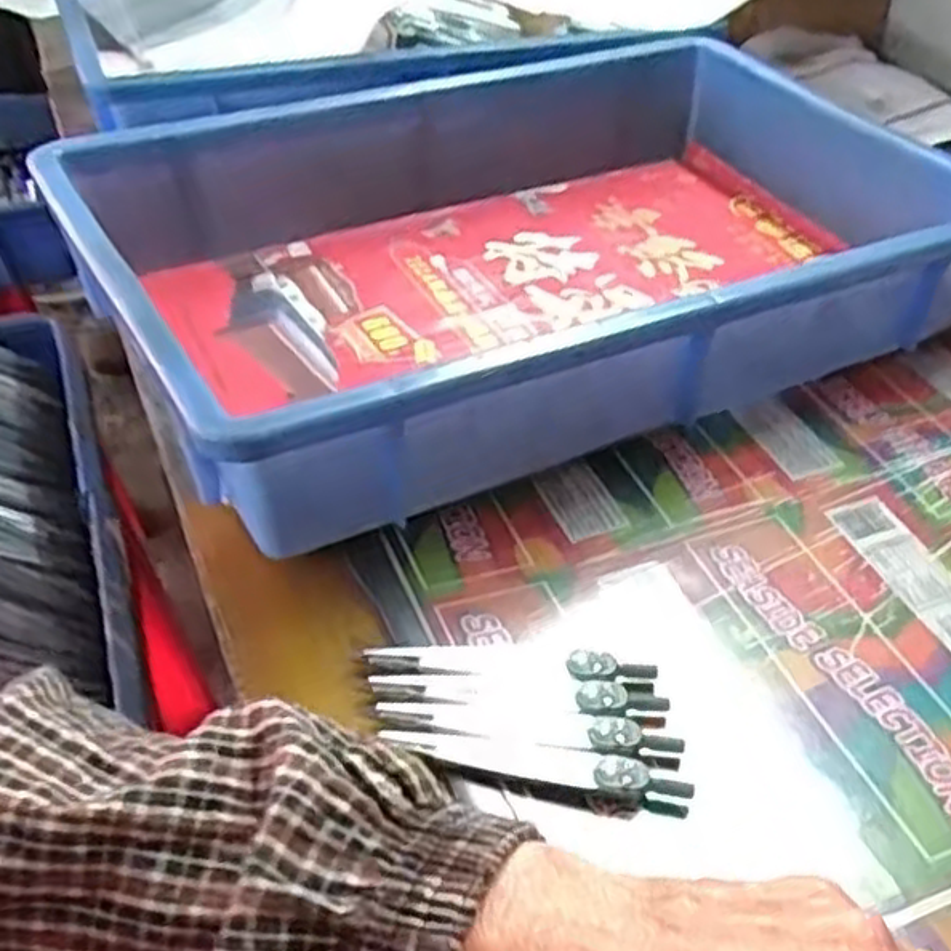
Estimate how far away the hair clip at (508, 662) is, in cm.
38.1
